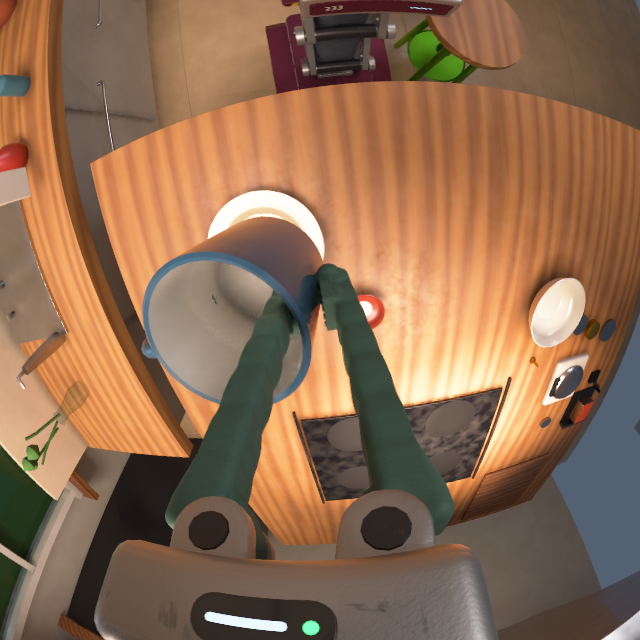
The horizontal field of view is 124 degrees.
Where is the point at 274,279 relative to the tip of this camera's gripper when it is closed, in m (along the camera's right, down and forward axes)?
(-0.015, 0.003, -0.056)

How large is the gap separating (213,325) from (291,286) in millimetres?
97

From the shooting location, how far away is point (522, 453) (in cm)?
111.4

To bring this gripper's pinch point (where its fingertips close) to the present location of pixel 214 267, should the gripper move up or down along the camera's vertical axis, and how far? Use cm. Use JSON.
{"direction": "up", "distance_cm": 2.0}

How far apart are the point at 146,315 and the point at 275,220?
0.328 ft

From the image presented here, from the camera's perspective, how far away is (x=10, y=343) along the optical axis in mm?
778

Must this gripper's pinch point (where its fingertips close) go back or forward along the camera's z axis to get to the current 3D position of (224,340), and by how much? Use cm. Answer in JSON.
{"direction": "forward", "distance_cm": 2.4}

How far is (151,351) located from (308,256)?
112 millimetres

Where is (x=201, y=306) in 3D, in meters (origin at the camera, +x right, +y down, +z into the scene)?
(-0.081, -0.009, 0.192)

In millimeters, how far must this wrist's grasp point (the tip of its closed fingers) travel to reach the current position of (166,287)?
84

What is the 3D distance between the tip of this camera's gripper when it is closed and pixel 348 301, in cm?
4.4

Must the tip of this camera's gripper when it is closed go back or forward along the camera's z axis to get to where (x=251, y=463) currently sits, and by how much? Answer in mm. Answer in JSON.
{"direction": "back", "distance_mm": 99}

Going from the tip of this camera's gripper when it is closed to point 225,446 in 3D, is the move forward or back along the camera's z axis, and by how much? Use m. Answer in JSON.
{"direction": "back", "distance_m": 0.103}

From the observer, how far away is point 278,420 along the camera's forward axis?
935 millimetres

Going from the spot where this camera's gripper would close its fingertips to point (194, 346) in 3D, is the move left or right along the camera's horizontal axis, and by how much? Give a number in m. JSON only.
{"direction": "left", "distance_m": 0.075}

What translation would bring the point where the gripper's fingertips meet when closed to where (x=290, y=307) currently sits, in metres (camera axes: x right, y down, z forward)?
(-0.009, 0.014, -0.051)

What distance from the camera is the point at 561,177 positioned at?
53.7 cm

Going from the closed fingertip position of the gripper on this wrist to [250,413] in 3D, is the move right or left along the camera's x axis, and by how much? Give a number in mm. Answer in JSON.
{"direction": "left", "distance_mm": 17}

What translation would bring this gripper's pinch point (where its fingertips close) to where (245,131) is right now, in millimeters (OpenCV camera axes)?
(-155, -381, 355)

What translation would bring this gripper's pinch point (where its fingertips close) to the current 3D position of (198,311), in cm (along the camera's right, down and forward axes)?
(-7.8, 1.3, 1.5)
